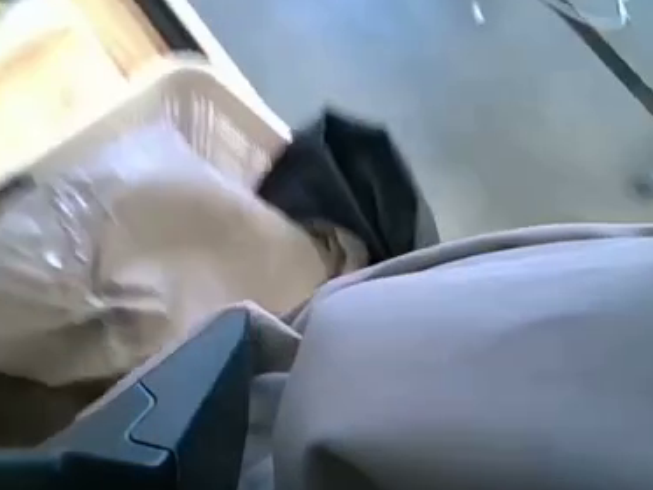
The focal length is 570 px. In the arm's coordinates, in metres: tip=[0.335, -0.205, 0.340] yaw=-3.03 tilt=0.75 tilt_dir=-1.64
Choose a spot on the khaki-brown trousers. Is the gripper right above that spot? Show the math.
Khaki-brown trousers: at (552, 377)
Going straight down, the gripper lands at: (213, 427)
Gap right in the picture ~ 0.020 m
Gap up in the picture ~ -0.013 m (measured in the arm's xy plane; from this camera angle, the point appears above the landing spot)
Picture right, in the arm's axes = (cos(yaw), sin(yaw)) = (cos(-3.03), sin(-3.03)) = (-0.994, -0.111)
Picture up, in the arm's axes = (-sin(yaw), cos(yaw)) = (0.111, -0.994)
Move = gap right * picture right + gap up * picture up = 0.020 * (-0.994, -0.111) + (-0.013) * (0.111, -0.994) = (-0.021, 0.011) m
Target = tip + move = (0.335, -0.205) + (-0.021, 0.011) = (0.314, -0.194) m
Distance to move = sqrt((-0.021)**2 + 0.011**2) = 0.024 m
Lined up (within 0.02 m)? 0.024 >= 0.02, so no
